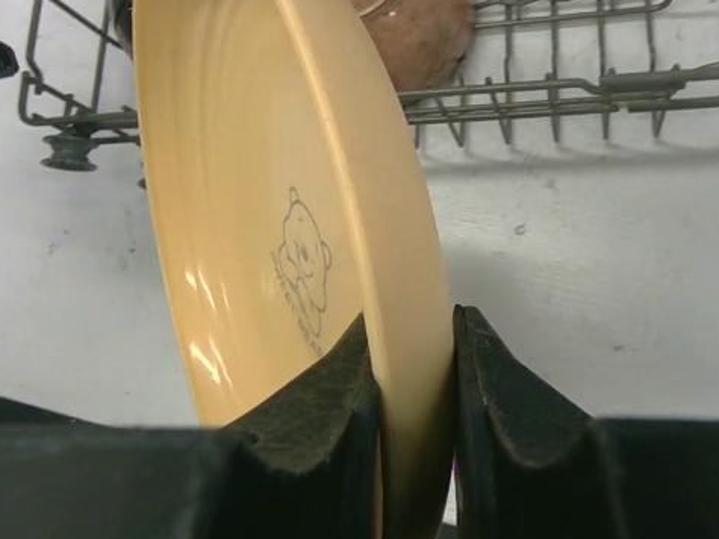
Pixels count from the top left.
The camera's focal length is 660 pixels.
how about the pale yellow plate near <268, 176>, is it farther than 0.1 m from the camera
Yes or no? Yes.
Determine whether the spot at pixel <634, 186> is positioned at a distance of less than 0.2 m from the camera. Yes or no? No.
Estimate the camera's range to the spot at pixel <601, 459>. Report lengths in m. A rough figure will do. The camera's distance to the spot at pixel <601, 459> comes out to 0.03 m.
Compare the spot at pixel <167, 14> with the spot at pixel <129, 115>: which one is closer to the camera? Between the spot at pixel <167, 14> and the spot at pixel <129, 115>, the one closer to the camera is the spot at pixel <167, 14>.
How far back from the lens is the brown flowered bowl near <403, 0>? Report lengths in m. A rough figure will do. Along the camera's viewing axis, the brown flowered bowl near <403, 0> is 0.36 m out.
Compute the norm of the vector from the brown flowered bowl near <403, 0> to the spot at pixel <601, 459>. Report lengths in m. A rough figure will do. The spot at pixel <601, 459> lies at a distance from the brown flowered bowl near <403, 0> of about 0.37 m.
